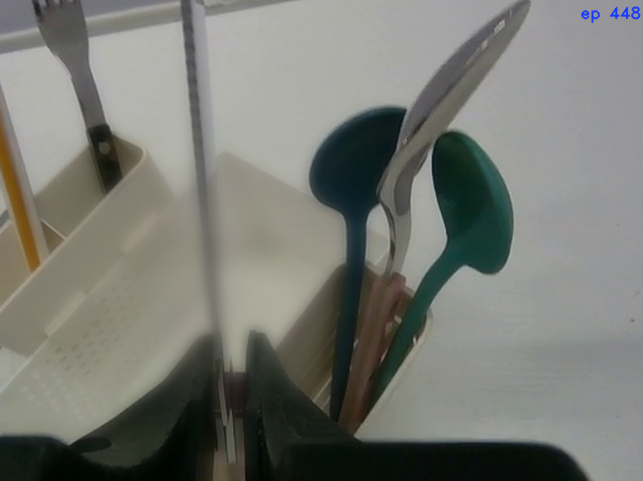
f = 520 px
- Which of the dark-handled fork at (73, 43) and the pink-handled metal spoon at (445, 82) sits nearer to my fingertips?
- the pink-handled metal spoon
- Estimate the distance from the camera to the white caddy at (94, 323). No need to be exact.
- approx. 295 mm
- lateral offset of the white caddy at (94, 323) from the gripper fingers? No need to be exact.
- left by 84 mm
